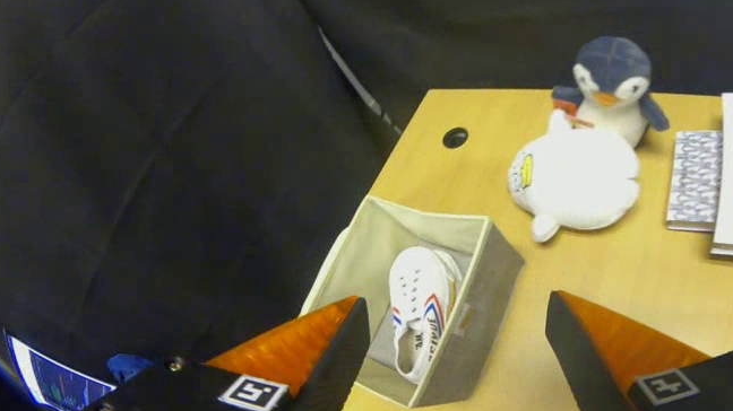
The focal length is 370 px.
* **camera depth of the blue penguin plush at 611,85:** 34.5 centimetres
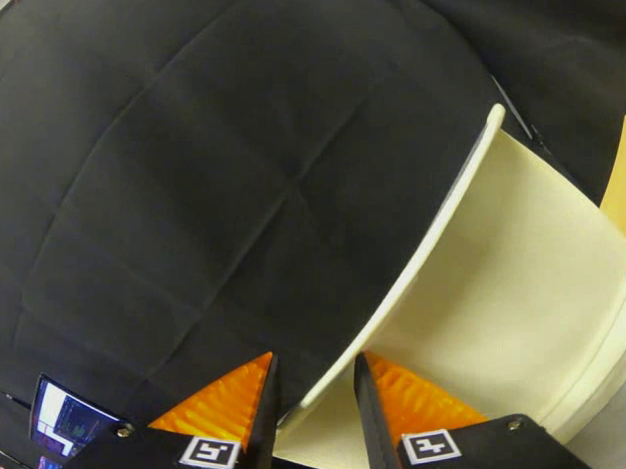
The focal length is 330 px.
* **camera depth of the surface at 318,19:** 56.0 centimetres
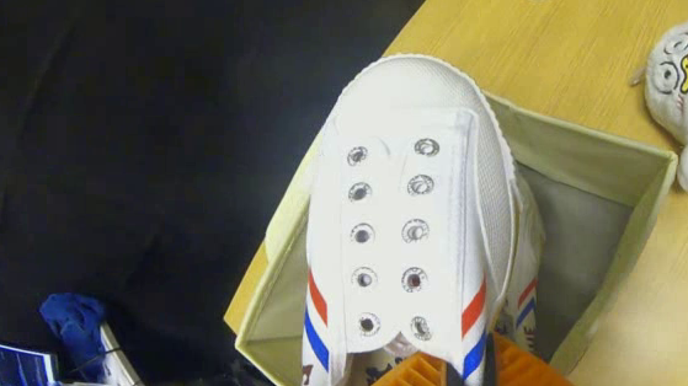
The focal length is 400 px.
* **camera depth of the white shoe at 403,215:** 12.8 centimetres
